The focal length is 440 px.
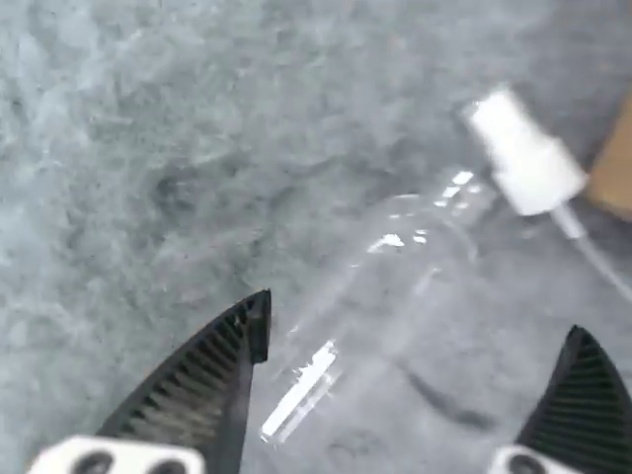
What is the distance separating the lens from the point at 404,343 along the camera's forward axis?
183 mm

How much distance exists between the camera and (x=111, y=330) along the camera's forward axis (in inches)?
7.47

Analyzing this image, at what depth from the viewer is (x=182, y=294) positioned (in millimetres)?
183

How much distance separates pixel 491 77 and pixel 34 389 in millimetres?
230

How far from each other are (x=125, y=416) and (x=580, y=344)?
0.10 meters

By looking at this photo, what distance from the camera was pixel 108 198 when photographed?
0.18m

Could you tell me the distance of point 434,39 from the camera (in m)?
0.16

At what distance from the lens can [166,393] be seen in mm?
91

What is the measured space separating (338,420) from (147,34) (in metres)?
0.17

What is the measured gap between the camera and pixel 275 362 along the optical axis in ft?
0.62

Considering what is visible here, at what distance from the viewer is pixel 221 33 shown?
0.529ft

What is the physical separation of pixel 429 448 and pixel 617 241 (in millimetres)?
113

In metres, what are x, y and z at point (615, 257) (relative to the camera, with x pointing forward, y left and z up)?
(0.168, -0.109, -0.007)

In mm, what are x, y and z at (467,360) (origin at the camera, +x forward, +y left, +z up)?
(182, -58, -50)

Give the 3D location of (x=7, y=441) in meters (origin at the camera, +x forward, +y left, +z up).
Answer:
(0.208, 0.150, -0.096)

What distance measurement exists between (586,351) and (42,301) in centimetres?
19.9

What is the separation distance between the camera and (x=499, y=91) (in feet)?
0.51

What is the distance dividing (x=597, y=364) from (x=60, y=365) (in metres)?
0.20
